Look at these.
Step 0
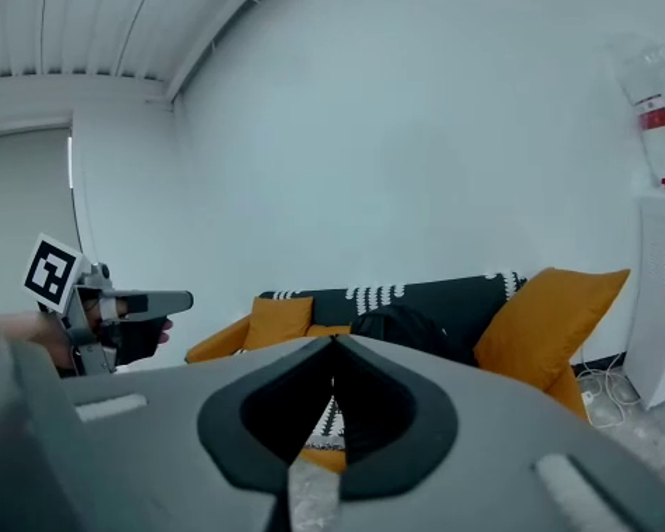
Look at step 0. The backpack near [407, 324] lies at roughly 595 millimetres from the camera.
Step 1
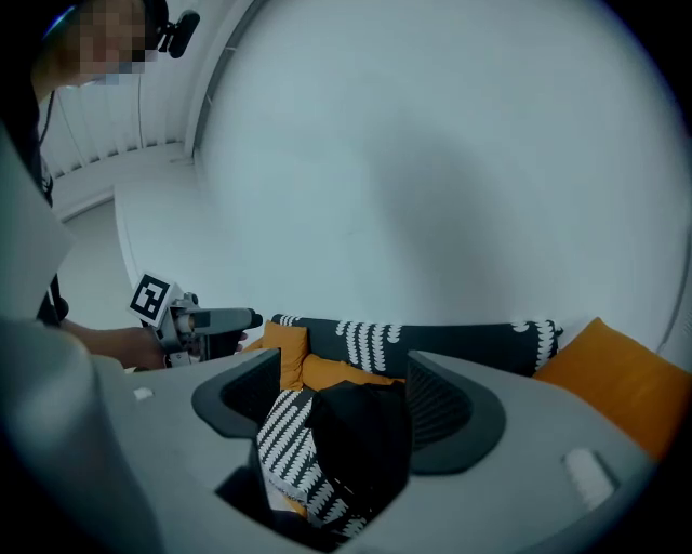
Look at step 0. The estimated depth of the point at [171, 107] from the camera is 1499 millimetres.
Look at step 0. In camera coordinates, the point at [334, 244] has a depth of 1112 millimetres.
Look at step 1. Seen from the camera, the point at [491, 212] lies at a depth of 294 millimetres.
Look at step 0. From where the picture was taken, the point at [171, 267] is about 1582 millimetres away.
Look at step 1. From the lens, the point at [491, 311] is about 360 millimetres away.
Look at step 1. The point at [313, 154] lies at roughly 526 millimetres from the camera.
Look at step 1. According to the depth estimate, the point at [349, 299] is 680 millimetres from the camera.
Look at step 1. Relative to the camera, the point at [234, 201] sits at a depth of 1036 millimetres.
